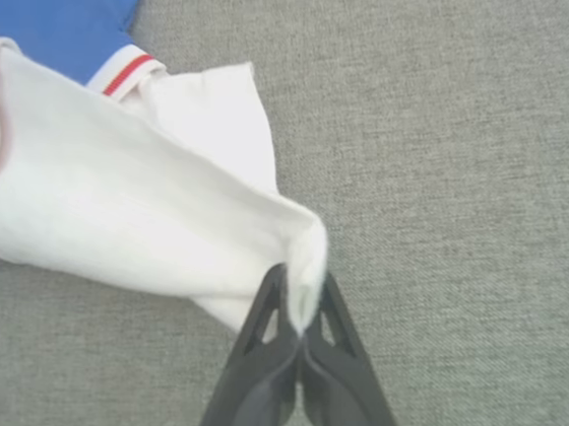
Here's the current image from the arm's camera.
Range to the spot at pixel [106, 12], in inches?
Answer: 8
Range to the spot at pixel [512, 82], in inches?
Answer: 6
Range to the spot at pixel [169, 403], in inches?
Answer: 6
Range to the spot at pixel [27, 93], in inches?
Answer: 6
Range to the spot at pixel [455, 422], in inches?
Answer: 5
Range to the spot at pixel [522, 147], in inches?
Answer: 6
